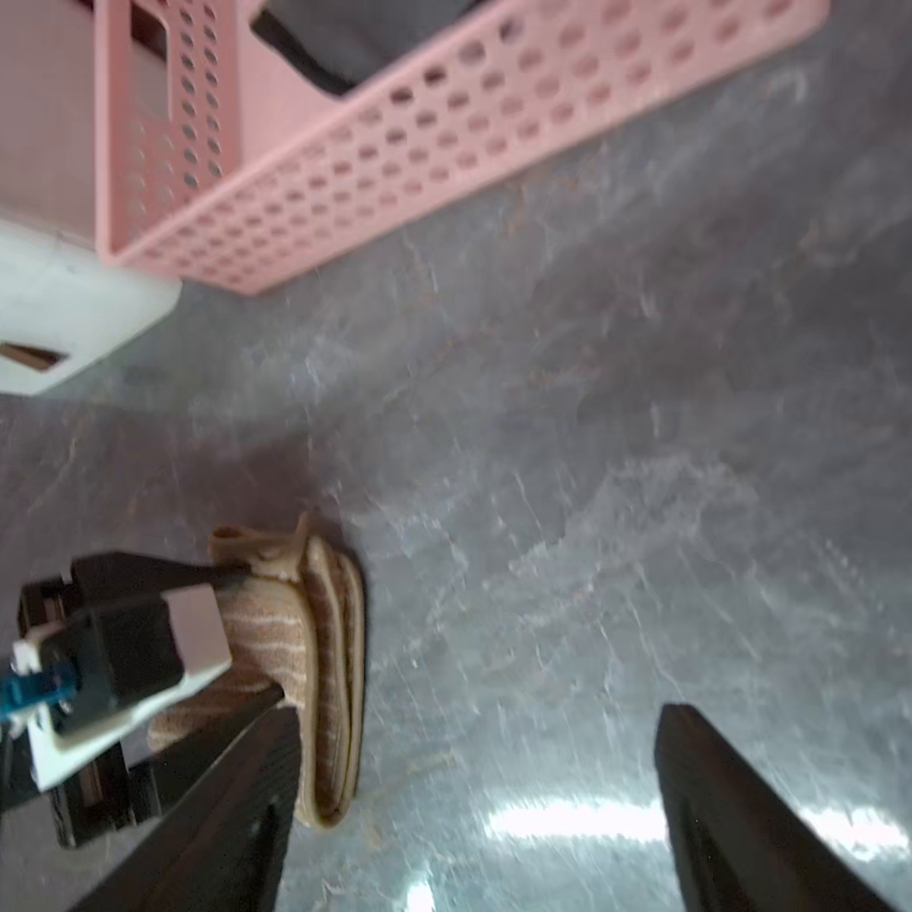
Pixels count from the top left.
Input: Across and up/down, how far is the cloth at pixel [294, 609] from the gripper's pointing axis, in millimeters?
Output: It's 95mm to the left and 105mm down.
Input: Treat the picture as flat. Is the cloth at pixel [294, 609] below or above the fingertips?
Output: In the picture, the cloth at pixel [294, 609] is above the fingertips.
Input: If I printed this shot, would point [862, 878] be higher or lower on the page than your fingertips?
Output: In the shot, point [862, 878] appears lower than the fingertips.
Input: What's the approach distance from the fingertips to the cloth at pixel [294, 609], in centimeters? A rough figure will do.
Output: Roughly 14cm.
